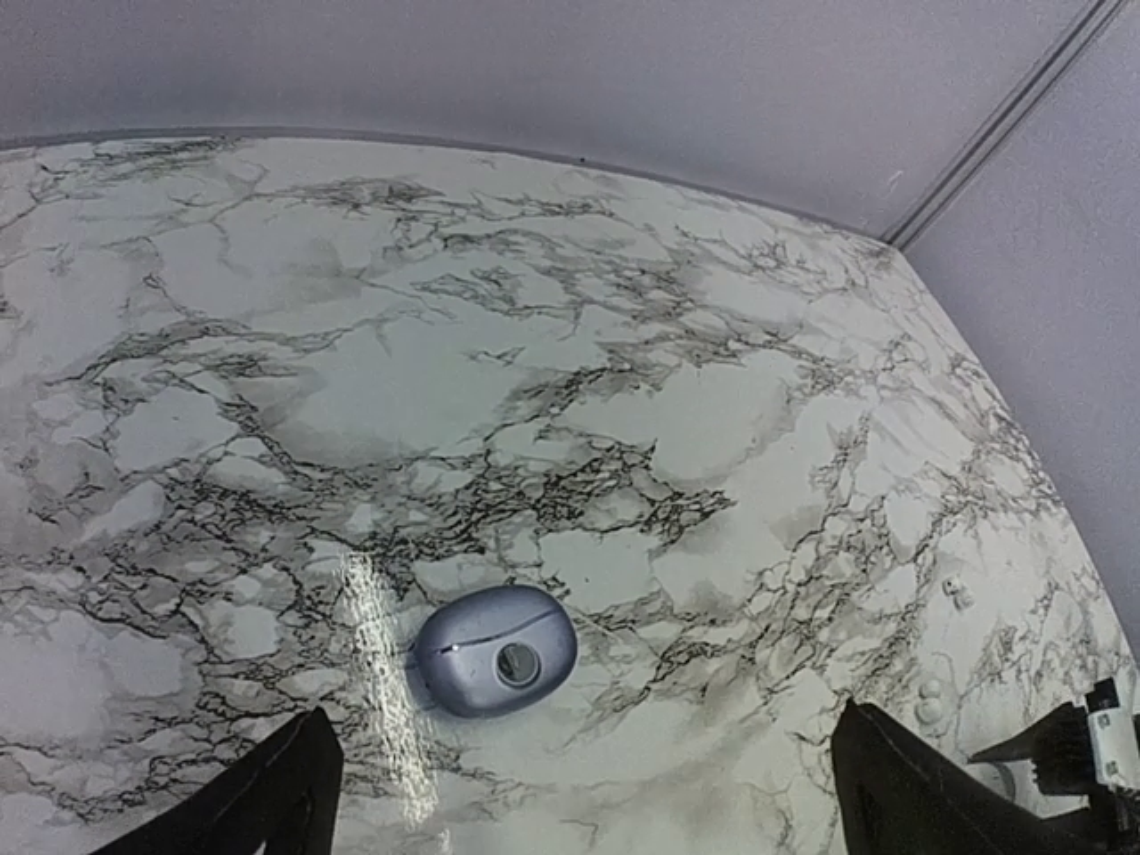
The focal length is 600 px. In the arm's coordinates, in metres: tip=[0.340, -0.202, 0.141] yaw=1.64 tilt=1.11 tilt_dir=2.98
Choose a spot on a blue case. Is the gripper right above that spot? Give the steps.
Blue case: at (494, 651)
Going straight down, the gripper lands at: (434, 781)
Offset right in the picture ≈ 0.013 m
Offset up in the picture ≈ 0.048 m
Picture right, in the arm's axes = (cos(yaw), sin(yaw)) = (cos(1.64), sin(1.64)) = (-0.069, 0.998)
Picture up, in the arm's axes = (-sin(yaw), cos(yaw)) = (-0.998, -0.069)
Move = offset right · picture right + offset up · picture up = 0.013 · (-0.069, 0.998) + 0.048 · (-0.998, -0.069) = (-0.049, 0.010) m
Goal = tip + move = (0.340, -0.202) + (-0.049, 0.010) = (0.291, -0.192) m
Distance to move = √((-0.049)² + 0.010²) = 0.050 m
Lined up (within 0.02 m)? 0.050 ≥ 0.02, so no
